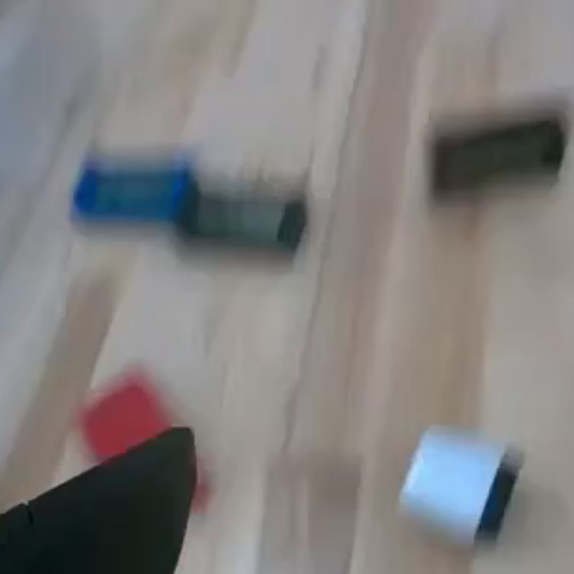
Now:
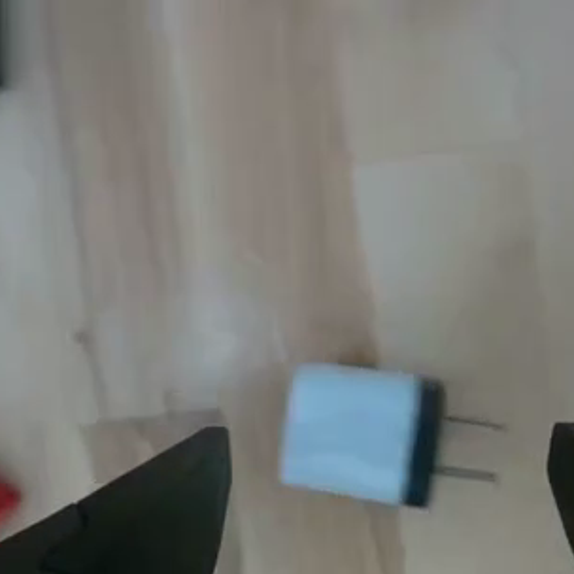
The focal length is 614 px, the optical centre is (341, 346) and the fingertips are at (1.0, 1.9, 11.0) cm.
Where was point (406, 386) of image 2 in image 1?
[496, 453]
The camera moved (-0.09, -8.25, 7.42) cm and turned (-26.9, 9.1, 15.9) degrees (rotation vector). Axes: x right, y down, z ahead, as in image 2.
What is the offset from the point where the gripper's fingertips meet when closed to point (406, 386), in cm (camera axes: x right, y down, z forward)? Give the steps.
In image 1: (496, 453)
Lens distortion: small
Corrected for the turn = (496, 453) rotated by (26.9, -9.1, -15.9) degrees = (382, 128)
Disparity in y = 128 - 386 = -258 px
Pixels from centre = 128 - 346 = -218 px
Depth = (focal length · move down - pixels from centre · move ahead) / disparity = (614 · (-8.25) - (-218) · 7.42) / (-258) = (-5065.5 - (-1617.56)) / (-258) = -3447.94 / (-258) = 13.4 cm
Right of the camera = (x - centre x) · depth / focal length = (406 - 341) · 13.4 / 614 = 1.4 cm
Down from the camera = (y - centre y) · depth / focal length = (386 - 346) · 13.4 / 614 = 0.9 cm
Offset = (right, down, depth) - fingertips = (1.4, 0.9, 13.4) - (1.0, 1.9, 11.0) = (0.4, -1.0, 2.4) cm
If I closed now, would that point be between the fingertips? no
